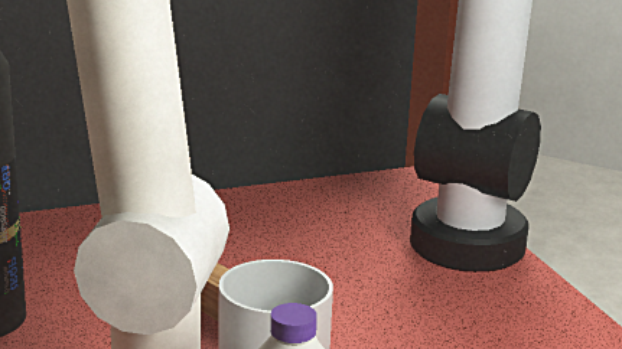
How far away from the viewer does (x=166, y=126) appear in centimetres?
80.9

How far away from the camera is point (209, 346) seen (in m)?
1.040

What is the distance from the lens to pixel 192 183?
0.854m

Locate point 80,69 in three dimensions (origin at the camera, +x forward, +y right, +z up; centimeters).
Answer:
(80.3, -15.2, 6.9)

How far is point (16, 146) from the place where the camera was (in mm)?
1330

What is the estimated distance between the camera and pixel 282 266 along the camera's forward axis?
1017 millimetres

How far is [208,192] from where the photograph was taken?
88.6 centimetres

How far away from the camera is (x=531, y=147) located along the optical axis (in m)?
1.191

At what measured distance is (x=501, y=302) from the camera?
1136 mm

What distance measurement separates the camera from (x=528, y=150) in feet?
3.886
